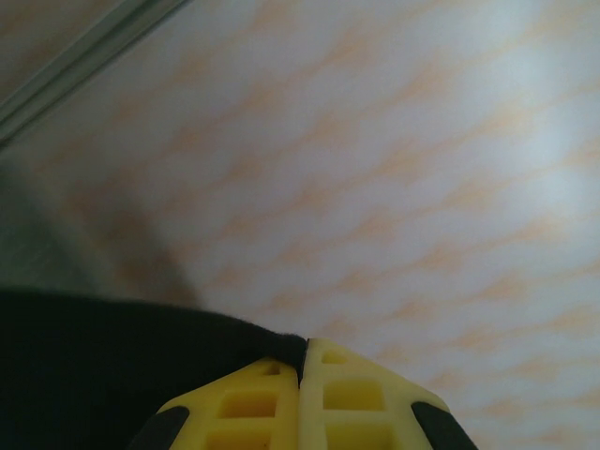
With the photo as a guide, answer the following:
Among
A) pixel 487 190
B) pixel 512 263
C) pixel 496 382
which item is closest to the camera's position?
pixel 487 190

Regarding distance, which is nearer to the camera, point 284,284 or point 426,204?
point 426,204

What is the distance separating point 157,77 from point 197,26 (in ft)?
0.285

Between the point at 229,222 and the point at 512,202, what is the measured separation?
0.375 meters

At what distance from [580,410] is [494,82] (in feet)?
1.603

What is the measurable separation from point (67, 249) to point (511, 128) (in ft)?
2.121

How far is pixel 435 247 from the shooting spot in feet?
1.583

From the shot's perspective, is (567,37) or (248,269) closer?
(567,37)

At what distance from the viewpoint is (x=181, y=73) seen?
1.539 feet

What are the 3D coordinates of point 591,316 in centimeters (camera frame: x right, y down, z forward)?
(37.9, 11.6, 46.8)

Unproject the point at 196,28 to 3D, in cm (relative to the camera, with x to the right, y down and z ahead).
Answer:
(-11.9, -23.7, 43.9)

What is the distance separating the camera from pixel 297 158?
47.8 centimetres

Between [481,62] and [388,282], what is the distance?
296 millimetres

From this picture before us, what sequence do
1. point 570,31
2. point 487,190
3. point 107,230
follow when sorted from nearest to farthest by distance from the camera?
1. point 570,31
2. point 487,190
3. point 107,230

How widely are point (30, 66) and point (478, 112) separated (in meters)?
0.536

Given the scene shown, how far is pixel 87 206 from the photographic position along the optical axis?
0.607 m

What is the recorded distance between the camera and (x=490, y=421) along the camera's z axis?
0.586 meters

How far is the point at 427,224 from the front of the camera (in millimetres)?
471

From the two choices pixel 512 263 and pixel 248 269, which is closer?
pixel 512 263

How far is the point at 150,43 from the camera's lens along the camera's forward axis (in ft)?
1.516

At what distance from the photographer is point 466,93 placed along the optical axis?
39.6cm

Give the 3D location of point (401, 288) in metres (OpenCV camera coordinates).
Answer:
(0.151, 0.088, 0.522)

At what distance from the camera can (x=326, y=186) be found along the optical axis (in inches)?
19.08
